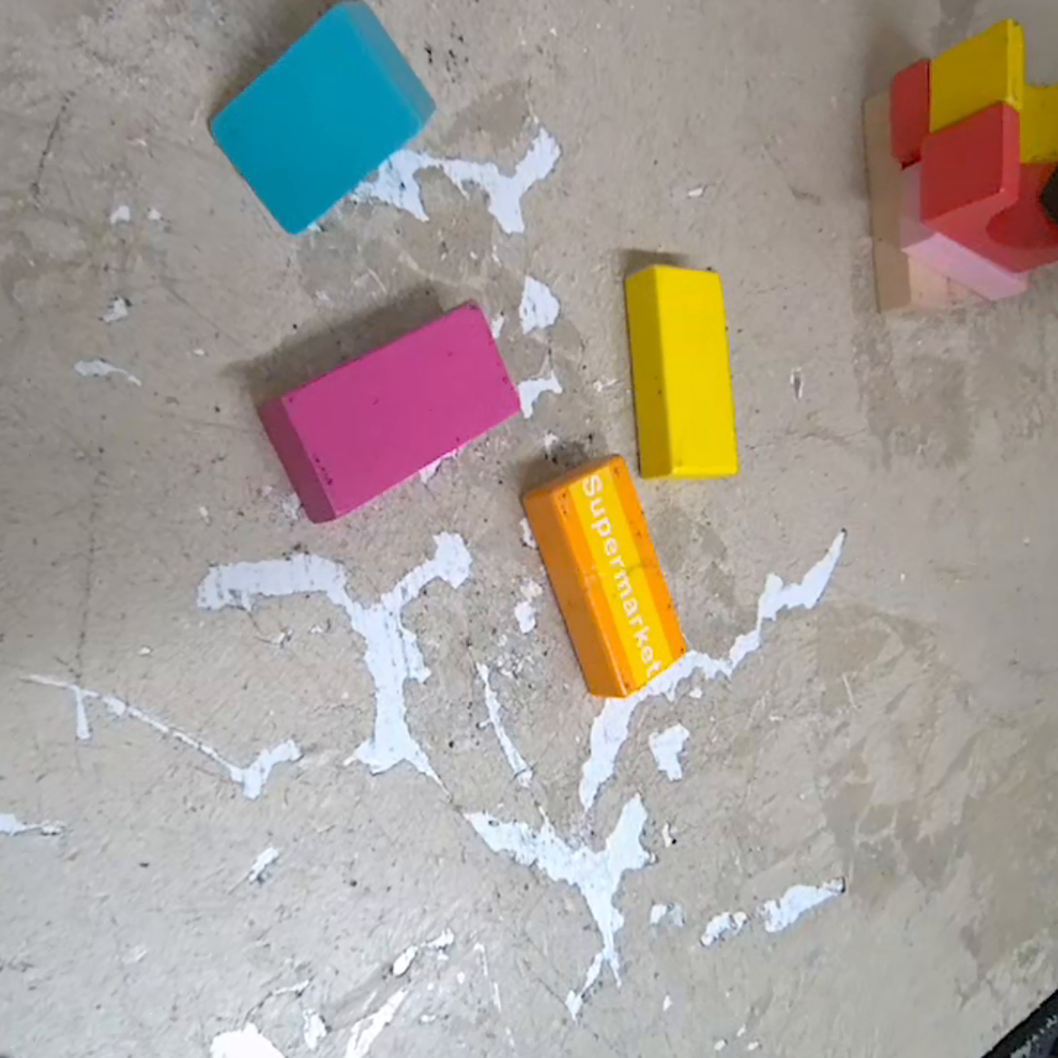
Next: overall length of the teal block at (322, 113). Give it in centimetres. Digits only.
4.5
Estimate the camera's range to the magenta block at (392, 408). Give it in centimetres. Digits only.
23.3
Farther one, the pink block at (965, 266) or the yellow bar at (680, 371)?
pink block
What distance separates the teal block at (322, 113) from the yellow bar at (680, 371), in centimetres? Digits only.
12.1
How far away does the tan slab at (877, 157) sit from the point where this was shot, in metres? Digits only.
0.372
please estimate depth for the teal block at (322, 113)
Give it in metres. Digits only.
0.224
